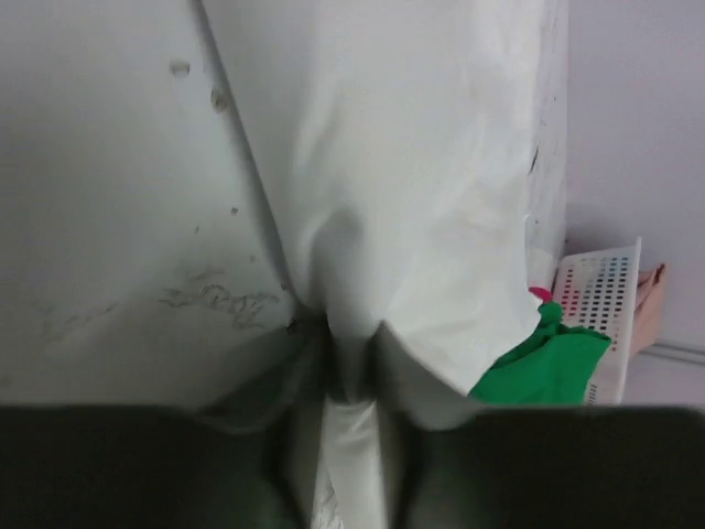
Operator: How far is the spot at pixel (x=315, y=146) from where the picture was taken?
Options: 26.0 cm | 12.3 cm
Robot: 12.3 cm
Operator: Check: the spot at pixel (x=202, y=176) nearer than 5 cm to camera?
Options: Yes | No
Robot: No
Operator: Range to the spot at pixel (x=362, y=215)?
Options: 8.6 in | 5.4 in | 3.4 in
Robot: 5.4 in
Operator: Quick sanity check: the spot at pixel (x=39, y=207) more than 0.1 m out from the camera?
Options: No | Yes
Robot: No
